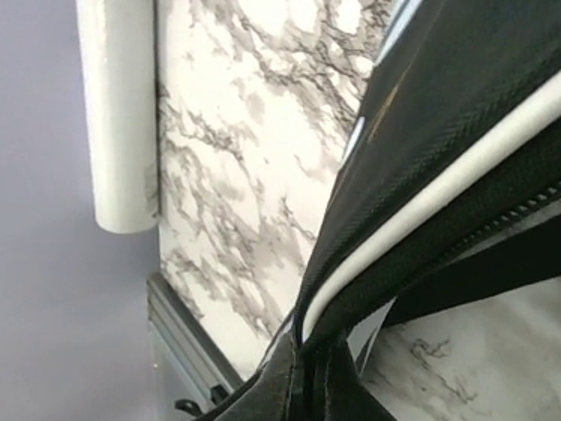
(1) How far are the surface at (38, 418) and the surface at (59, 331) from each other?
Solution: 14.0cm
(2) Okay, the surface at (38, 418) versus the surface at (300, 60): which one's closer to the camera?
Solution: the surface at (300, 60)
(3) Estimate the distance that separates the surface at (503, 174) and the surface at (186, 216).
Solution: 54.1cm
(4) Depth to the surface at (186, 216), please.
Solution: 60.7cm
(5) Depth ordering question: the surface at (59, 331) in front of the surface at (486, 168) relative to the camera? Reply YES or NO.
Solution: NO
